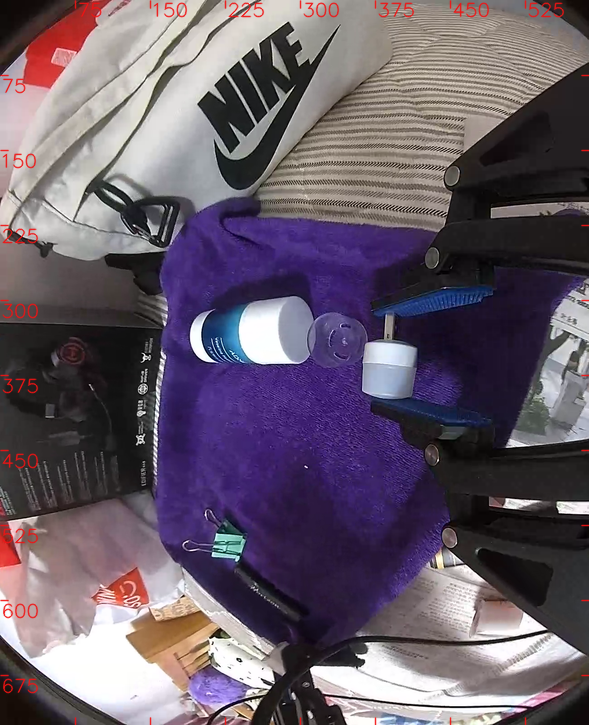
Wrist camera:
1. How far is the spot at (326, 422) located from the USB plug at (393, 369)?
approximately 6.3cm
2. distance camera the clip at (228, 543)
approximately 19.5cm
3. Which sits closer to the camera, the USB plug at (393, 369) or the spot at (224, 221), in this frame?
the USB plug at (393, 369)
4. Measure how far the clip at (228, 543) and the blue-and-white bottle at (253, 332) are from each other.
approximately 18.7cm
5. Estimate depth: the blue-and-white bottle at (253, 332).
approximately 14.1cm
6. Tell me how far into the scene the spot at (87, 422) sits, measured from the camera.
approximately 20.5cm
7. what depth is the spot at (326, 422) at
approximately 15.9cm
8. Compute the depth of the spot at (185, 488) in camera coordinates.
approximately 22.6cm
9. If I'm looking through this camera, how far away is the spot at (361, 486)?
approximately 14.7cm
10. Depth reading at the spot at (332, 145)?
approximately 15.7cm
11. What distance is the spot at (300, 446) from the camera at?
approximately 16.9cm
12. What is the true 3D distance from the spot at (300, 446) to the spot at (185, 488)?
approximately 14.4cm
